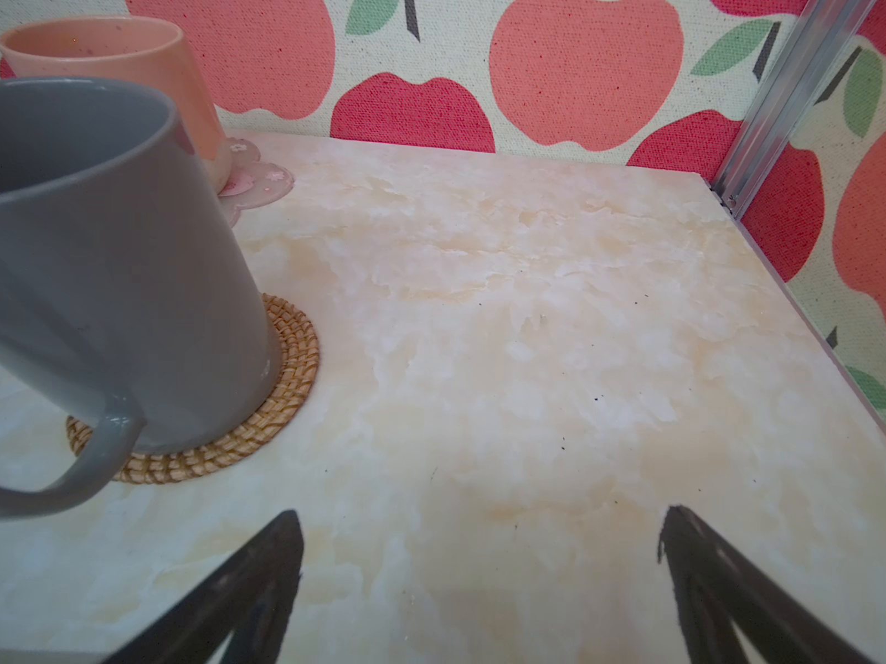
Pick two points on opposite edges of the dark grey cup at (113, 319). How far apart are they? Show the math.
Real size ≈ 12.6 cm
Endpoints: (113, 81), (113, 475)
Size in pixels = 475 - 81 = 394 px
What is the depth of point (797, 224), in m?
0.36
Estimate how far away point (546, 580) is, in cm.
14.8
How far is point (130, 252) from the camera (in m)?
0.11
